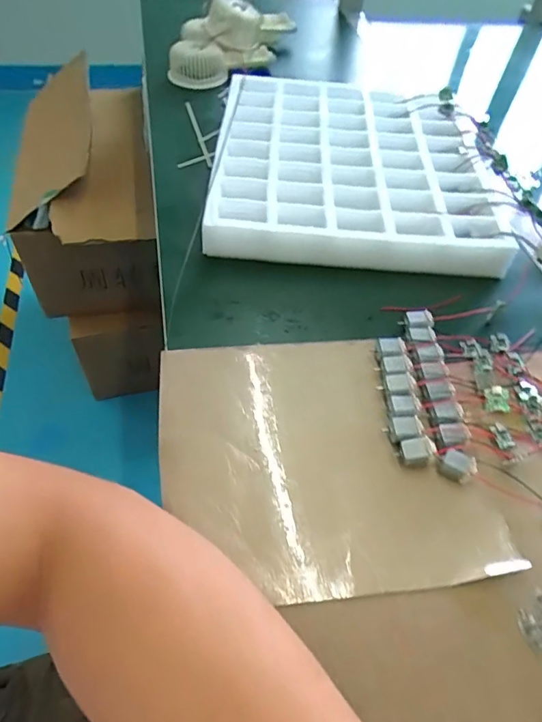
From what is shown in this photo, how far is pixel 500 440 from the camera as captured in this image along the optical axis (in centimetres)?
36.9

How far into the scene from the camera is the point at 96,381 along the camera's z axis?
1.215m

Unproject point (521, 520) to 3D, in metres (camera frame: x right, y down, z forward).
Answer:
(0.176, 0.112, 0.334)

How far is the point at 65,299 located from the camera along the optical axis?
1.081 metres

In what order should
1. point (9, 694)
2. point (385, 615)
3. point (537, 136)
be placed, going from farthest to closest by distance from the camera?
point (537, 136) > point (9, 694) > point (385, 615)

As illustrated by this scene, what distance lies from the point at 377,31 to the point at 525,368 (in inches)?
34.10

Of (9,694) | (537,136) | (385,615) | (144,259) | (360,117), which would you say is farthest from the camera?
(537,136)

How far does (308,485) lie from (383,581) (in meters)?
0.079

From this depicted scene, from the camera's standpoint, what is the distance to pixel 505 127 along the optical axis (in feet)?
3.995

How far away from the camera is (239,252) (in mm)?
477

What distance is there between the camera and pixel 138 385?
122.4cm

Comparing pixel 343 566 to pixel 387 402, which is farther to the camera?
pixel 387 402

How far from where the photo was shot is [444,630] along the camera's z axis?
287 mm

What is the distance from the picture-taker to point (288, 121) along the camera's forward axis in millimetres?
570

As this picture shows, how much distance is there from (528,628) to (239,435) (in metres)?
0.223

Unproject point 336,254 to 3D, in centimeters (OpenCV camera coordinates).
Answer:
(6.6, -10.6, 47.3)

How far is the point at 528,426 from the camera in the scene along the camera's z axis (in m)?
0.381

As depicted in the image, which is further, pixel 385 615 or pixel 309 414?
pixel 309 414

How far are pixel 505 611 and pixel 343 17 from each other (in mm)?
1014

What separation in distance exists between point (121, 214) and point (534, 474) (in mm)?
766

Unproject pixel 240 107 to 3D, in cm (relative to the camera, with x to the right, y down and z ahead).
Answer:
(-3.8, -31.6, 59.2)

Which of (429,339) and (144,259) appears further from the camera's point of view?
(144,259)

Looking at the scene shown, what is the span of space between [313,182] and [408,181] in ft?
0.354
